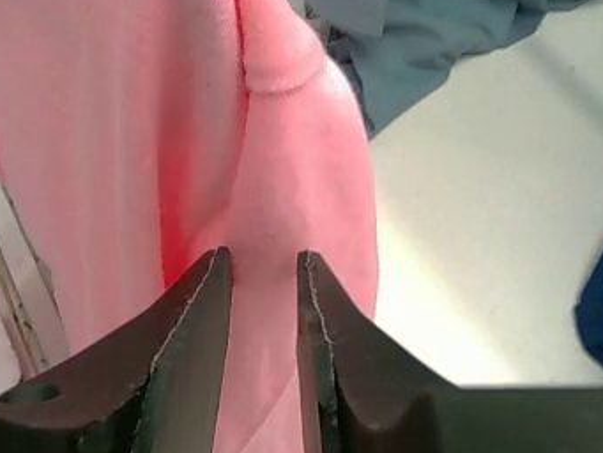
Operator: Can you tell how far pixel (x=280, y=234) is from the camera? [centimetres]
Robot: Around 15.3 cm
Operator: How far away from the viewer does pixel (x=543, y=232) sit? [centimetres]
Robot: Around 58.4 cm
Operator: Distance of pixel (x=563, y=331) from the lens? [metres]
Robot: Around 0.538 m
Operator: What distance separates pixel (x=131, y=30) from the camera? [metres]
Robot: Around 0.123 m
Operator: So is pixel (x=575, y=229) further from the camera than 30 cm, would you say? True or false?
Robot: True
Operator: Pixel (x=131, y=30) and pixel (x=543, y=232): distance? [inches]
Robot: Around 20.4 in
